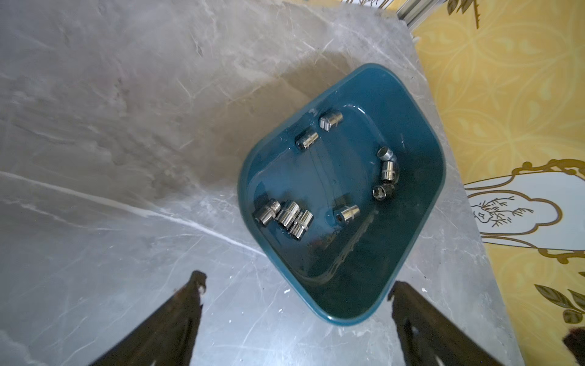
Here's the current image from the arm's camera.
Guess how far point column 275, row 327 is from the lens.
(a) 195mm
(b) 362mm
(a) 195mm
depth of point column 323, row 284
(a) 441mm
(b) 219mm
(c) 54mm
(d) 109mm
(b) 219mm
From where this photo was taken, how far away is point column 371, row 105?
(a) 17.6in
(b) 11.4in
(b) 11.4in
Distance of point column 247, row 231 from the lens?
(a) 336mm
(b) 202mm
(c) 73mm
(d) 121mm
(b) 202mm
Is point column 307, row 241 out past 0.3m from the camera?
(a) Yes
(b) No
(b) No
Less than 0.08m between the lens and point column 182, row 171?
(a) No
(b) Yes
(a) No
